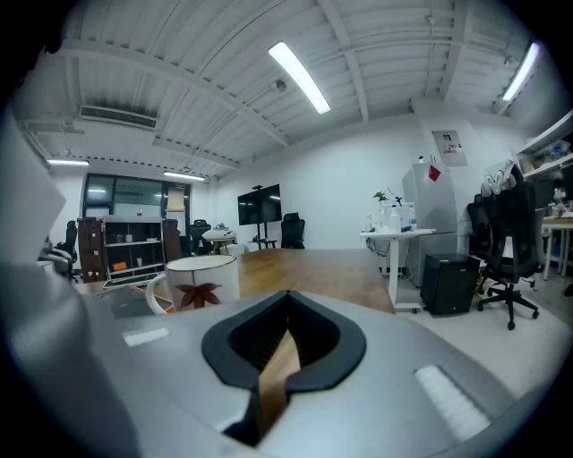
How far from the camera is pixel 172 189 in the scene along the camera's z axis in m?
3.559

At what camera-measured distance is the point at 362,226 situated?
2.082 meters

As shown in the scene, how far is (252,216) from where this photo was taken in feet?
9.641

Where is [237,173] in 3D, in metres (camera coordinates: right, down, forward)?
(-1.591, -1.596, 3.844)

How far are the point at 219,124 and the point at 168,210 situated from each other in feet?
10.629

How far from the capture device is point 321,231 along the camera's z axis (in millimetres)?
2477

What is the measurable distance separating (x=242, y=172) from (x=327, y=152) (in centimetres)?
251.4

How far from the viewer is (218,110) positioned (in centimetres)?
177.4

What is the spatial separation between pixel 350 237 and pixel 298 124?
243.3 cm

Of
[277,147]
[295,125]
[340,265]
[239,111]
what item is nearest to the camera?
[340,265]

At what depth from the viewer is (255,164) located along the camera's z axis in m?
3.431

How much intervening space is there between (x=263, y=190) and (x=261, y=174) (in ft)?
2.683

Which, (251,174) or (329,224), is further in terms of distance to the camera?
(251,174)

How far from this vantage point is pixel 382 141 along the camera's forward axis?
1.828m

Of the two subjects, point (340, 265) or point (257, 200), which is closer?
point (340, 265)

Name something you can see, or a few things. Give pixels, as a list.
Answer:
- red leaf [198,284]

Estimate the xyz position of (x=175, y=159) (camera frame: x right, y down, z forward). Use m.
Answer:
(-3.209, -1.847, 2.917)

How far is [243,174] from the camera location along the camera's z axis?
3662 mm
